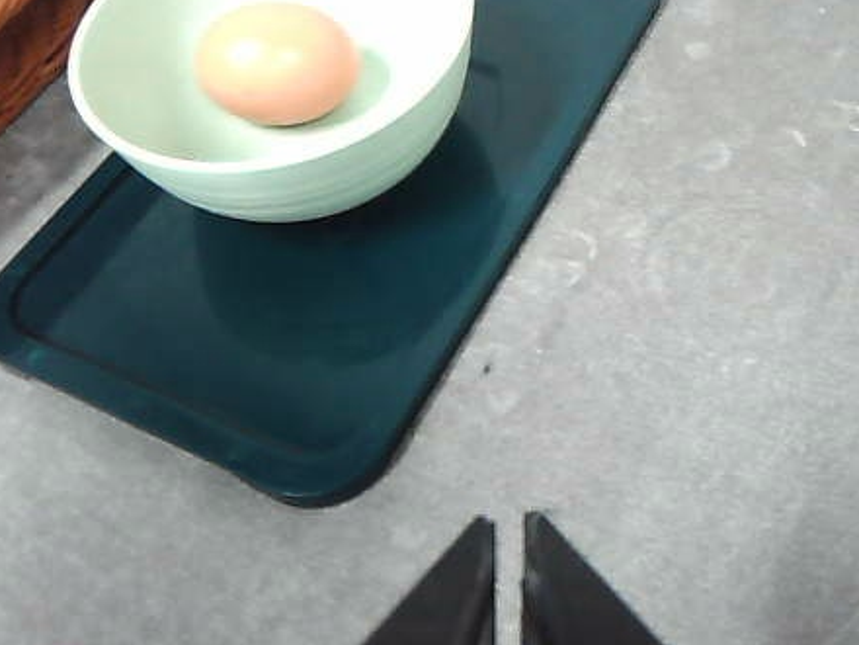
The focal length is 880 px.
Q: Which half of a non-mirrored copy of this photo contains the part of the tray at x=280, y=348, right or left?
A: left
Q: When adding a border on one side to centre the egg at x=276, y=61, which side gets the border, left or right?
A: left
